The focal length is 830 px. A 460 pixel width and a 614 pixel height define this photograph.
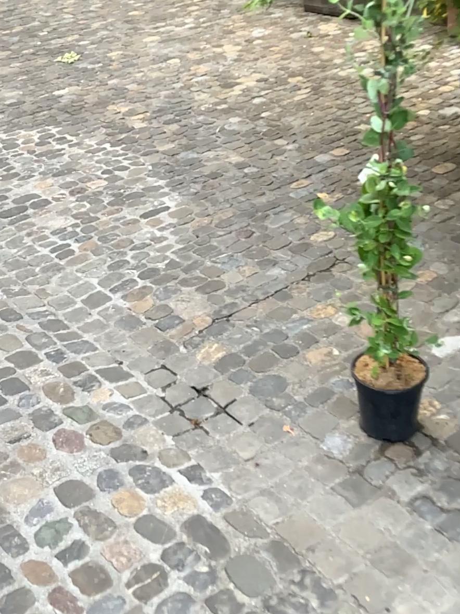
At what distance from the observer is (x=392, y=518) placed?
2.10 meters

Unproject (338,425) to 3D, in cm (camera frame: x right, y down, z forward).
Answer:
(31, 34, 242)

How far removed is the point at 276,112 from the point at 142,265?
1903 millimetres

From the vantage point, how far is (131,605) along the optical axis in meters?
1.87

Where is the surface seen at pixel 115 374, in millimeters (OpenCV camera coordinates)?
(-366, 215, 2670)

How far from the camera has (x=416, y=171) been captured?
156 inches

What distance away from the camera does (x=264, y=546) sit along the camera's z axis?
6.63 ft

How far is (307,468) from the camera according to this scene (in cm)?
227

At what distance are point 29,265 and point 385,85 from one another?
6.39 feet

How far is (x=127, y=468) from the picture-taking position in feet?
7.45

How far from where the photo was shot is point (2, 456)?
2.32 m

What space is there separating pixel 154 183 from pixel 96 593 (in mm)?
2463

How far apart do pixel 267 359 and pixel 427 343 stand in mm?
514

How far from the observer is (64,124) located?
4.86 metres

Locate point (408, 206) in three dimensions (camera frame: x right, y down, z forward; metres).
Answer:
(0.45, -0.25, 2.06)

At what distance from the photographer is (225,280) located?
10.4 feet
